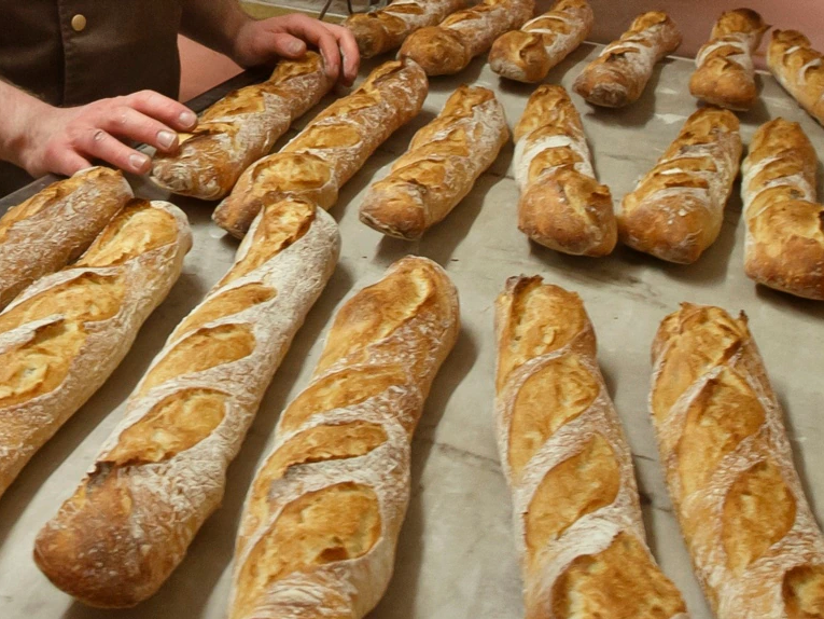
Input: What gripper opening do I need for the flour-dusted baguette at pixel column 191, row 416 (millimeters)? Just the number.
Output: 82
